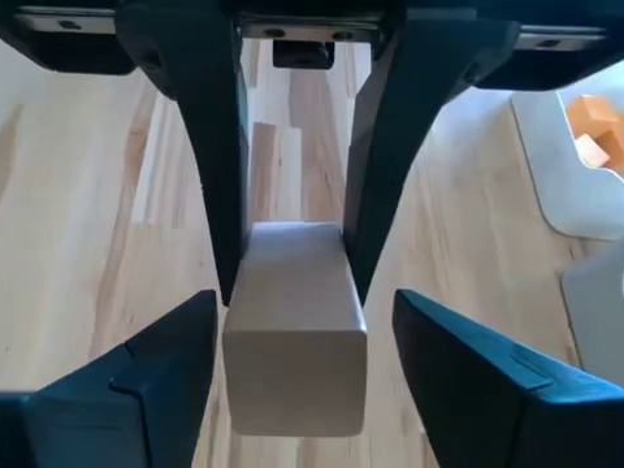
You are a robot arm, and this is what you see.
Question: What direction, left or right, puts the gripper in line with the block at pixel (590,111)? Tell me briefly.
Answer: Looks like right.

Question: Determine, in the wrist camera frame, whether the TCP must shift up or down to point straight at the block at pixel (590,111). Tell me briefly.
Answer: In the picture, up.

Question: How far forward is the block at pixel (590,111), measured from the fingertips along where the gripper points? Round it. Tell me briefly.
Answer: 33 centimetres more.

